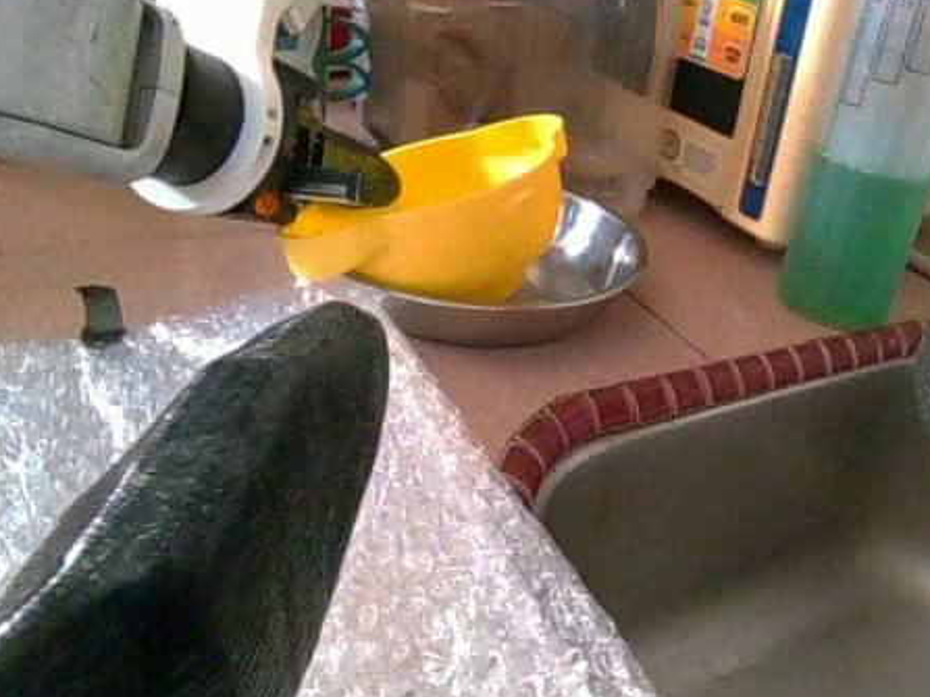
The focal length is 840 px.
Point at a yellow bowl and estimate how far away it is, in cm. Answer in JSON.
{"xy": [471, 221], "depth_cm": 32.9}
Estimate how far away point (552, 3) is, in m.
0.491
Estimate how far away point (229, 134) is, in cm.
27.2
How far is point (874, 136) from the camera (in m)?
0.382
